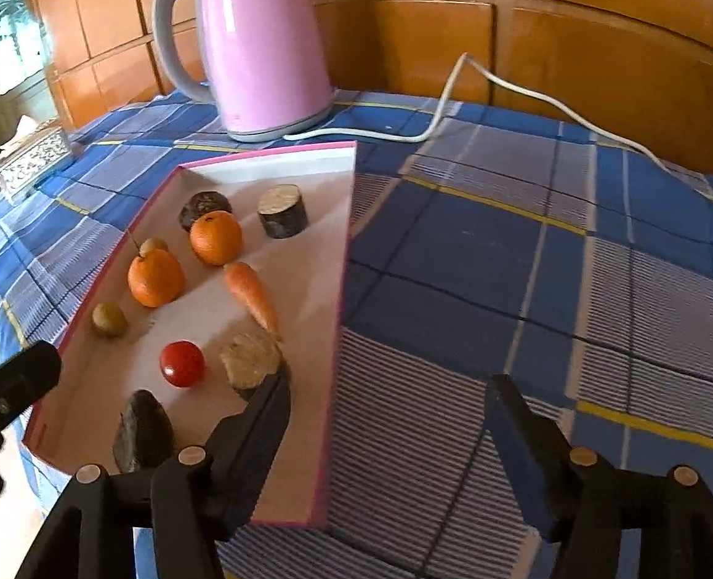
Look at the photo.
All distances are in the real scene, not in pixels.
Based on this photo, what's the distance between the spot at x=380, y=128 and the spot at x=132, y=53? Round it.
75 cm
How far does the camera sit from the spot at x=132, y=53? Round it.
67 cm
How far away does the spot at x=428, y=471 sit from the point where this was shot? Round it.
16 cm
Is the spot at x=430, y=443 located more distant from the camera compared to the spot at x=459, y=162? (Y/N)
N
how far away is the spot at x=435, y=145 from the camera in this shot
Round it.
36 cm
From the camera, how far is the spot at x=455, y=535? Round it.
13 cm
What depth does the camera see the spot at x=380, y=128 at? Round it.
39 cm
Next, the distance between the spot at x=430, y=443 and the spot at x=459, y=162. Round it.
26 cm
